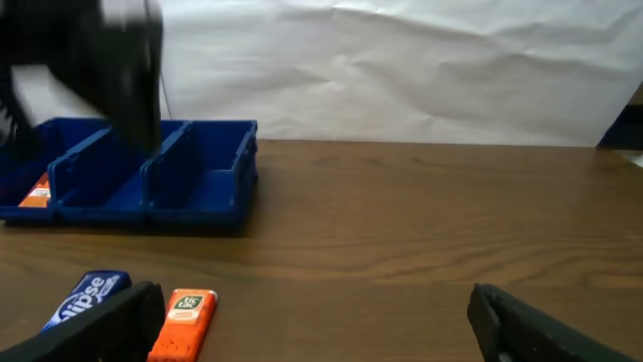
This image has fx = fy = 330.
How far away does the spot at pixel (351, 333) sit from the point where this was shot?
around 275 mm

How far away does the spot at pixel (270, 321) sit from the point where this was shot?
around 284 mm

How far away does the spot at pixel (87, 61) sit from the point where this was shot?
around 146 mm

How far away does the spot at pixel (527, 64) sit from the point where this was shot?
around 532 mm

